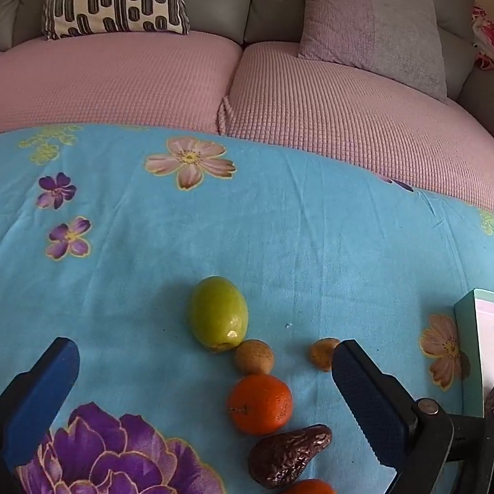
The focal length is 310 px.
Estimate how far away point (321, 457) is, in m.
0.154
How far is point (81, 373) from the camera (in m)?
0.178
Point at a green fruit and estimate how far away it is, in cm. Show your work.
Pixel: (217, 310)
Edge pixels: (218, 276), (218, 352)
Size in the image = 352 - 276 = 76 px
Actual size ~ 4.9 cm
Depth = focal length * actual size / size in the image = 310 * 4.9 / 76 = 20.0 cm
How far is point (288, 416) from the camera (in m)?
0.154
